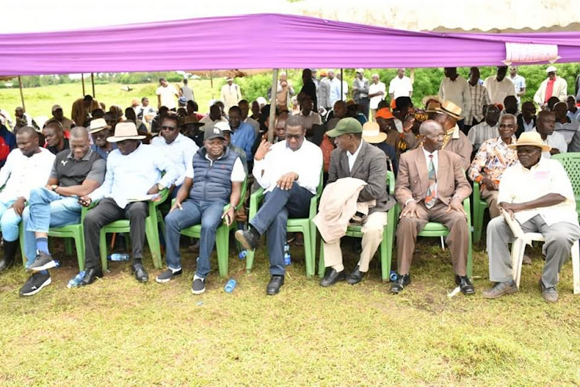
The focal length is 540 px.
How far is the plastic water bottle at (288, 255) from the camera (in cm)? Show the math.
Edges: (286, 242), (288, 265)
Physical span ~ 21.5 cm
Span in the image = sqrt((288 - 286)**2 + (265 - 242)**2) = 23 px
Depth = focal length * physical span / span in the image = 540 * 21.5 / 23 = 504.8 cm
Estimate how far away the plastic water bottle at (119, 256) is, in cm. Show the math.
Edges: (107, 257), (129, 257)
Physical span ~ 20.1 cm
Span in the image = 129 - 107 = 22 px
Depth = focal length * physical span / span in the image = 540 * 20.1 / 22 = 493.4 cm
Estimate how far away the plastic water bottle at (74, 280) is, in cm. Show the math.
Edges: (67, 287), (85, 271)
Physical span ~ 20.7 cm
Span in the image = sqrt((85 - 67)**2 + (287 - 271)**2) = 24 px
Depth = focal length * physical span / span in the image = 540 * 20.7 / 24 = 465.8 cm
